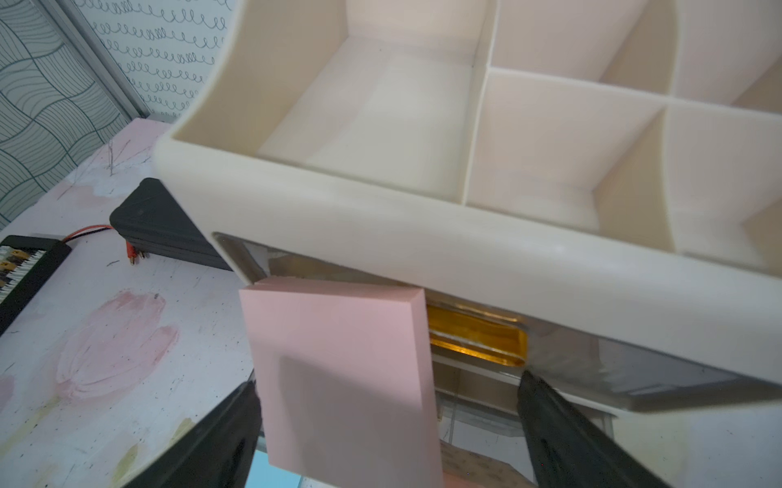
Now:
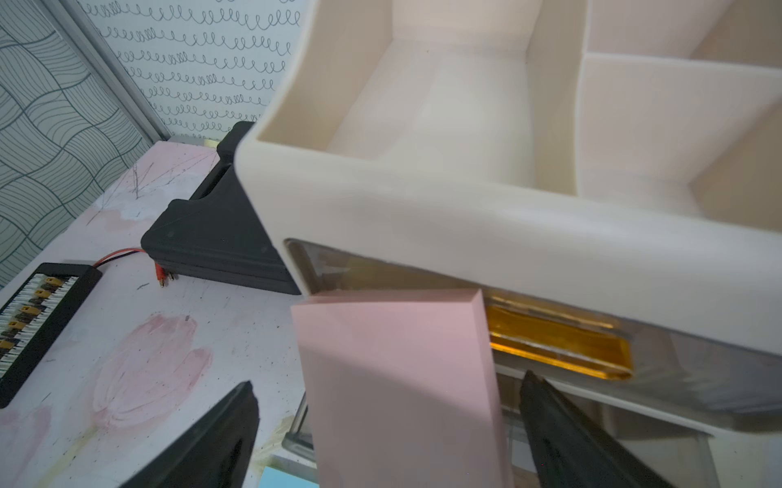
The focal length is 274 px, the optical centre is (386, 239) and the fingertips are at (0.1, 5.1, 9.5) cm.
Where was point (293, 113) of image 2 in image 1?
[218, 111]
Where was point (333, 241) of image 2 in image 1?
[257, 236]
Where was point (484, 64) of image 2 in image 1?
[433, 65]
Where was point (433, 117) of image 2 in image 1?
[380, 111]
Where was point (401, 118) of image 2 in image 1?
[348, 109]
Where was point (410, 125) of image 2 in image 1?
[356, 115]
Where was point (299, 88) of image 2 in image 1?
[223, 89]
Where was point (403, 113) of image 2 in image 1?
[350, 105]
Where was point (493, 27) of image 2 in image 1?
[446, 31]
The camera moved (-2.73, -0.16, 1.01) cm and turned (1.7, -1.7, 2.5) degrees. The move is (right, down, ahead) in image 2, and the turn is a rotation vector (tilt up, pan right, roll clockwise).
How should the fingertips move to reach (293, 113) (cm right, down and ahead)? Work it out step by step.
Match in image 1: (218, 111)
Lens distortion: small
Without the rotation = (218, 111) rotated by (-1.7, 1.7, -2.5) degrees = (226, 130)
Shift in x = 226 - 293 = -67 px
Pixels from centre = 226 - 386 = -160 px
Depth = (focal length × move right - pixels from centre × move ahead) / shift = (274 × (-2.73) - (-160) × 1.01) / (-67) = (-748.02 - (-161.6)) / (-67) = -586.42 / (-67) = 8.8 cm
Right of the camera ≈ -3.0 cm
Down from the camera ≈ -3.8 cm
From the fingertips = (right, down, depth) - fingertips = (-3.0, -3.8, 8.8) - (0.1, 5.1, 9.5) = (-3.1, -8.9, -0.7) cm
Is that point where the fingertips would close? no
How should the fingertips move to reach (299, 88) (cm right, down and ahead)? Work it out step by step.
Match in image 1: (223, 89)
Lens distortion: small
Without the rotation = (223, 89) rotated by (-1.7, 1.7, -2.5) degrees = (230, 109)
Shift in x = 230 - 299 = -69 px
Pixels from centre = 230 - 386 = -156 px
Depth = (focal length × move right - pixels from centre × move ahead) / shift = (274 × (-2.73) - (-156) × 1.01) / (-69) = (-748.02 - (-157.56)) / (-69) = -590.46 / (-69) = 8.6 cm
Right of the camera ≈ -2.7 cm
Down from the camera ≈ -4.4 cm
From the fingertips = (right, down, depth) - fingertips = (-2.7, -4.4, 8.6) - (0.1, 5.1, 9.5) = (-2.8, -9.5, -0.9) cm
Is that point where the fingertips would close? no
